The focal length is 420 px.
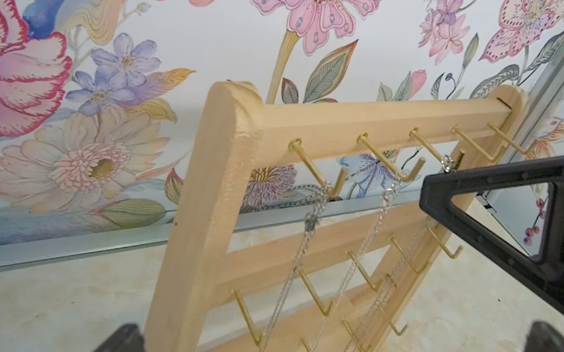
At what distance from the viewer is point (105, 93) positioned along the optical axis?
1.173ft

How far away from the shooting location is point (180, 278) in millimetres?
187

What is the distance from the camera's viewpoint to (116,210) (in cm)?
45.0

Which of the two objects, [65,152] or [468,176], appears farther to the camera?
[65,152]

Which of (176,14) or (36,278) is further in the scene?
(36,278)

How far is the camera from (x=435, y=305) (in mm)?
503

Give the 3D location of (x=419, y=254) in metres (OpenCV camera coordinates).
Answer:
(0.113, 0.058, 0.335)

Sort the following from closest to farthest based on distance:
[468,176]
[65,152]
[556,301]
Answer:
[556,301]
[468,176]
[65,152]

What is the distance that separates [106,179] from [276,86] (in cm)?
17.9

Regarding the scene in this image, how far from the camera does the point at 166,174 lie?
1.450ft

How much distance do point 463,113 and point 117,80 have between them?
0.890ft

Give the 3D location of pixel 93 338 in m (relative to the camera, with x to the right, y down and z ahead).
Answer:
(-0.144, 0.115, 0.372)

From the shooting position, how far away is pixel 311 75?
1.403 feet

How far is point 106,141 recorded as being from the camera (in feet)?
1.278

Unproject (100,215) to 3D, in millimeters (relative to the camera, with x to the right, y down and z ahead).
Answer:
(-174, 31, 448)

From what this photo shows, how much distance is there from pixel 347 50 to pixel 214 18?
149 millimetres

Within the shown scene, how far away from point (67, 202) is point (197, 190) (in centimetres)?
30.0

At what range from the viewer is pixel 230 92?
14.7 centimetres

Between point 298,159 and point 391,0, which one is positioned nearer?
point 298,159

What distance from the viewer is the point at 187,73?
1.221 ft

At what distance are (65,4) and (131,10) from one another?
42 millimetres

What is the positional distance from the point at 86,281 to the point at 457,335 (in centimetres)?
38.4

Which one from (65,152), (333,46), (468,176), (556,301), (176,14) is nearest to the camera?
(556,301)
